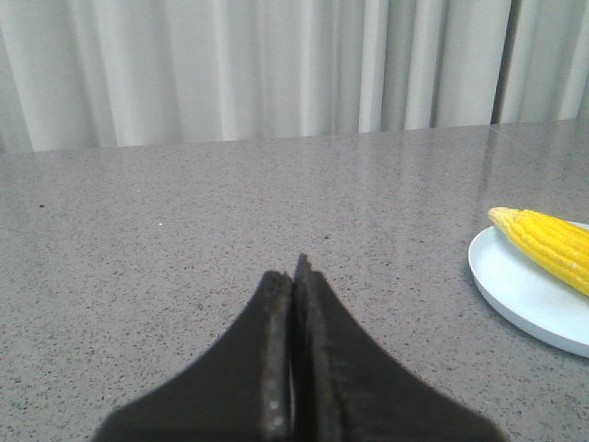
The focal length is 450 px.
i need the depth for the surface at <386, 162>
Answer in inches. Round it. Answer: 26 inches
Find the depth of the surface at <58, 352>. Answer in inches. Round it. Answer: 13 inches
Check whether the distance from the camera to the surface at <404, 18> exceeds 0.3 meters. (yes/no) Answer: Yes
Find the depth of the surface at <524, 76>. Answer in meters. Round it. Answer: 0.79 meters
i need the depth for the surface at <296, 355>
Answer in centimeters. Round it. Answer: 10 centimeters
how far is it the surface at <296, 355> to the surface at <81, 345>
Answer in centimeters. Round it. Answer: 30 centimeters
